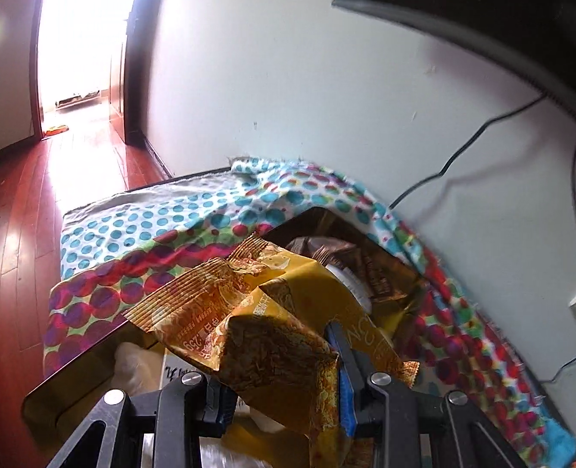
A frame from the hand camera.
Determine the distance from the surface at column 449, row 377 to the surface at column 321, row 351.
24.2 cm
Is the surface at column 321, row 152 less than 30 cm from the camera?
no
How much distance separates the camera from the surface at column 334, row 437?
7.5 cm
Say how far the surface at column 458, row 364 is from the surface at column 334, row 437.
25.3 cm
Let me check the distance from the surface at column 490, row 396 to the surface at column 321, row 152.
50.7 cm
